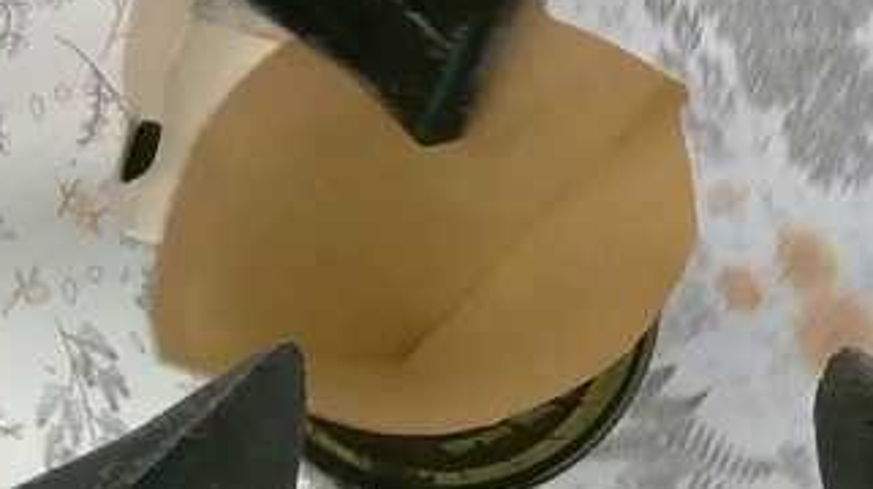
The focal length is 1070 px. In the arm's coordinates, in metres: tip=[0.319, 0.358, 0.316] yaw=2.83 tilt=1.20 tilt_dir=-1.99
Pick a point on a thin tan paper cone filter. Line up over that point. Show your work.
Thin tan paper cone filter: pixel (452, 283)
Spot straight below the gripper: (467, 435)
Offset right in the image ≈ 0.006 m
Offset up in the image ≈ 0.045 m
Image right, in the arm's axes = (cos(yaw), sin(yaw)) = (cos(2.83), sin(2.83)) = (-0.952, 0.307)
Image up, in the arm's axes = (-sin(yaw), cos(yaw)) = (-0.307, -0.952)
Move = offset right × image right + offset up × image up = 0.006 × (-0.952, 0.307) + 0.045 × (-0.307, -0.952) = (-0.020, -0.041) m
New position = tip + move = (0.319, 0.358) + (-0.020, -0.041) = (0.299, 0.317) m
Length of the move = √((-0.020)² + (-0.041)²) = 0.046 m
Lined up before the move (within 0.02 m)? 0.046 ≥ 0.02, so no
